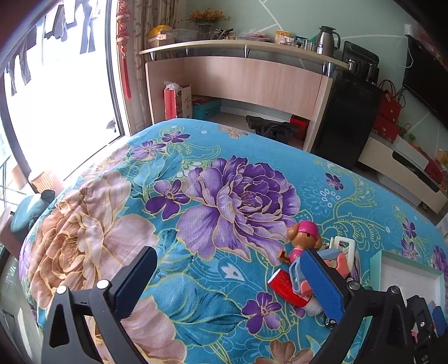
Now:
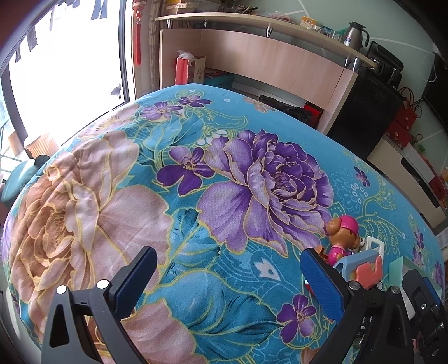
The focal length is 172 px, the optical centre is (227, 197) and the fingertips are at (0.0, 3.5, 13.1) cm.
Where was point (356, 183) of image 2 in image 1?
[327, 189]
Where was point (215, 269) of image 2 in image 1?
[190, 272]
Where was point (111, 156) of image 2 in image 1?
[110, 192]
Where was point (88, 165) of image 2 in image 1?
[93, 200]
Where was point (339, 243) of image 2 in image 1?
[299, 246]
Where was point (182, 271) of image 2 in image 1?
[165, 275]
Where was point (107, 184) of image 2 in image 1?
[108, 214]
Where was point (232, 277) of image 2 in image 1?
[203, 278]
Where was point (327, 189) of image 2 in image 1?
[293, 200]
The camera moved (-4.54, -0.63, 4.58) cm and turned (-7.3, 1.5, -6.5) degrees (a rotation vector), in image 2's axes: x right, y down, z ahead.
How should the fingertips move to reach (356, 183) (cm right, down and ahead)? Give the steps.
Same point in image 1: (327, 189)
Lens distortion: too large to triangulate
Depth ≈ 24.2 cm
Right of the camera ≈ 22.9 cm
Down from the camera ≈ -2.4 cm
From the fingertips = (right, down, depth) − fingertips = (22.9, -2.4, 24.2) − (0.0, 3.5, 13.1) = (22.9, -5.9, 11.1) cm
Would closing now pinch that exact spot? no
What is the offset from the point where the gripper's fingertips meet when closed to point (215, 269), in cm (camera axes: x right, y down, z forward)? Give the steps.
Same point in image 1: (190, 272)
Lens distortion: too large to triangulate
Depth ≈ 14.3 cm
Right of the camera ≈ -1.0 cm
Down from the camera ≈ 6.3 cm
From the fingertips = (right, down, depth) − fingertips = (-1.0, 6.3, 14.3) − (0.0, 3.5, 13.1) = (-1.0, 2.8, 1.2) cm
Would closing now pinch that exact spot? no
